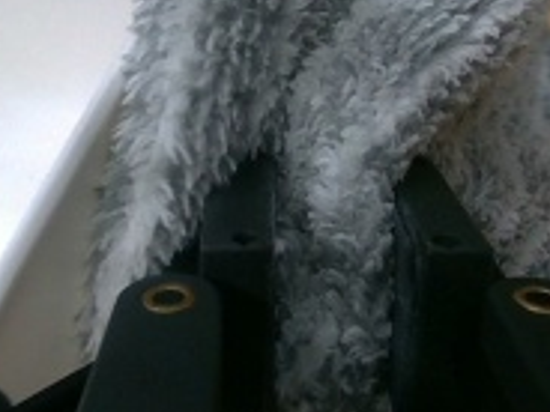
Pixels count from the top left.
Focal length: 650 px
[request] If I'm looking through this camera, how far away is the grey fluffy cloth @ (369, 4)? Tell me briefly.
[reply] Close to 0.098 m.
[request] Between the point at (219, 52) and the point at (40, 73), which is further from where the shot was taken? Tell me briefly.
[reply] The point at (40, 73) is further.
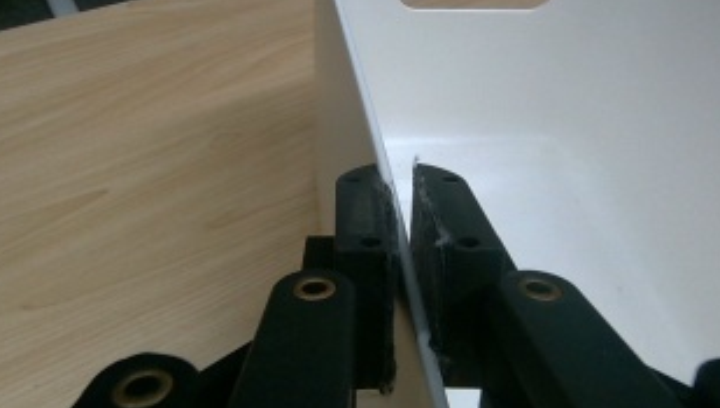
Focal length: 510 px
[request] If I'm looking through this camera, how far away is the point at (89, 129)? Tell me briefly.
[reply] Close to 0.307 m.
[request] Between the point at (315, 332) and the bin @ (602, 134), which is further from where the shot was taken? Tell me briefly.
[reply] The bin @ (602, 134) is further.
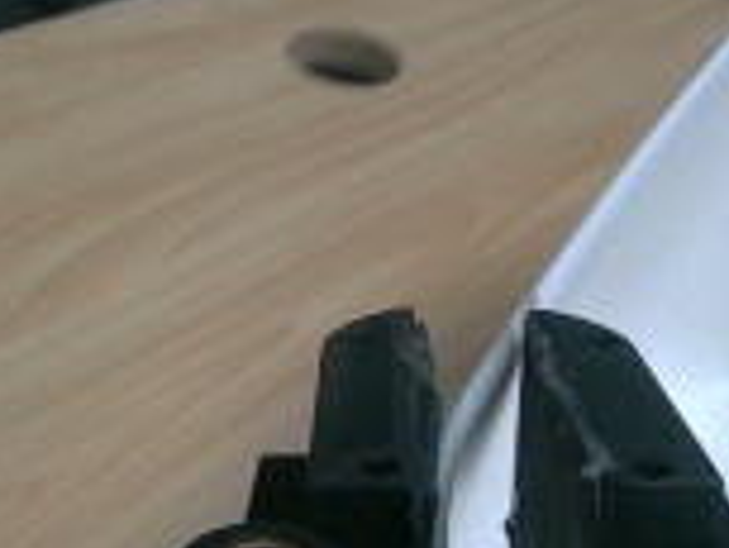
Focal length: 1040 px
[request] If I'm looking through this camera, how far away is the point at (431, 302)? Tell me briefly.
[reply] Close to 0.340 m.
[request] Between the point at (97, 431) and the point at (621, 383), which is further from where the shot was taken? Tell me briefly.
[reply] The point at (97, 431) is further.
